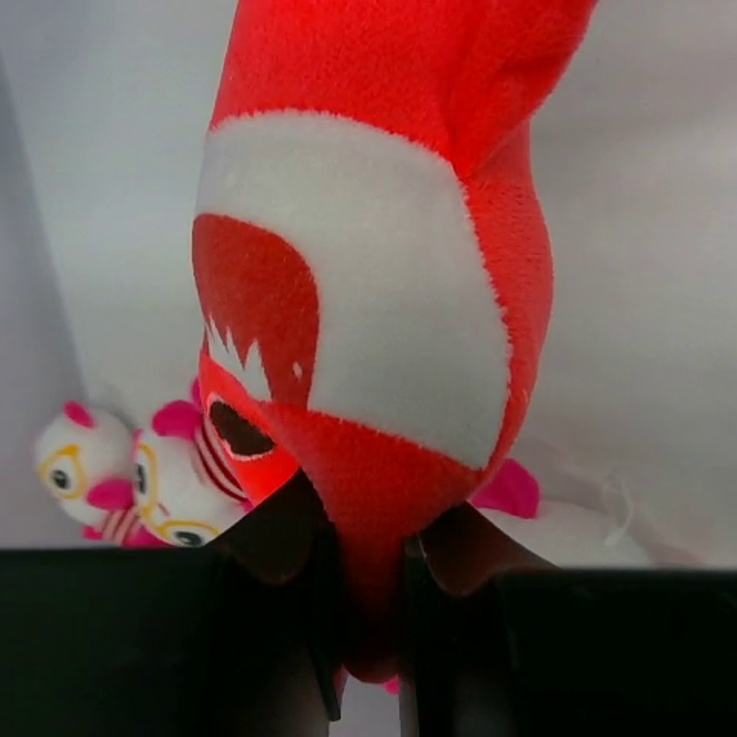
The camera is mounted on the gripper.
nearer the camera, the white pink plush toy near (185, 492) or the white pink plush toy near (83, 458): the white pink plush toy near (185, 492)
